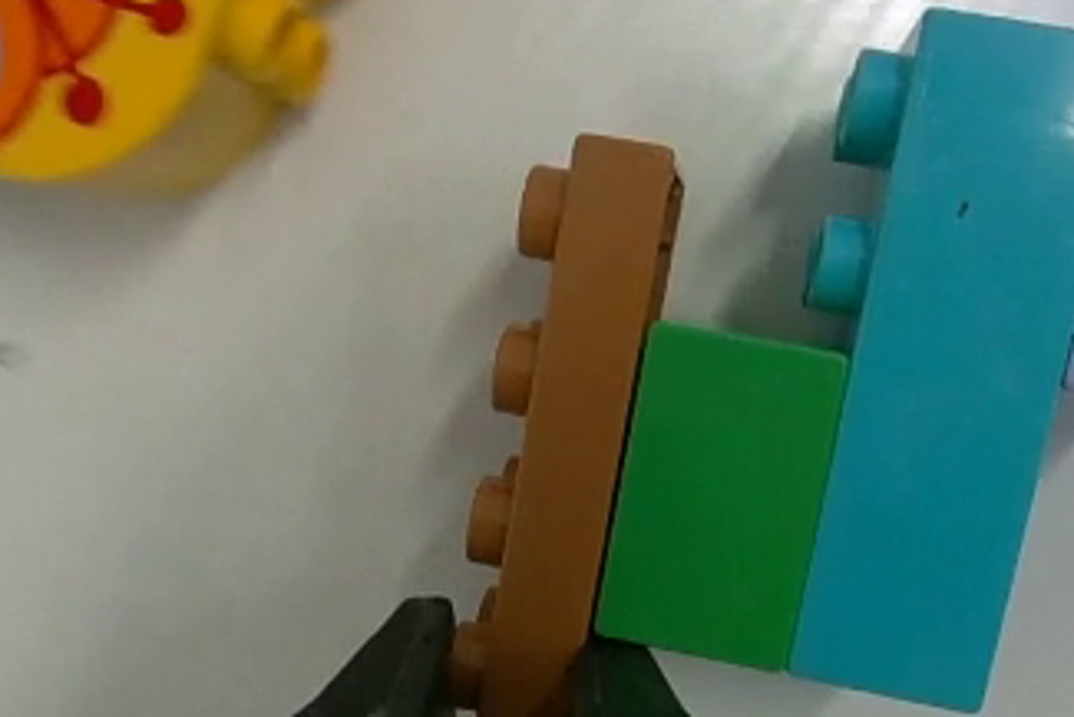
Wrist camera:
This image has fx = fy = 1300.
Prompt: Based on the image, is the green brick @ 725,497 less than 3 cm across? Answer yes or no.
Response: yes

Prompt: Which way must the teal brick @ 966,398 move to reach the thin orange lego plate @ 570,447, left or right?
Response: left

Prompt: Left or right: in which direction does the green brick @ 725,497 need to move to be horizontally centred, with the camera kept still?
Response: left

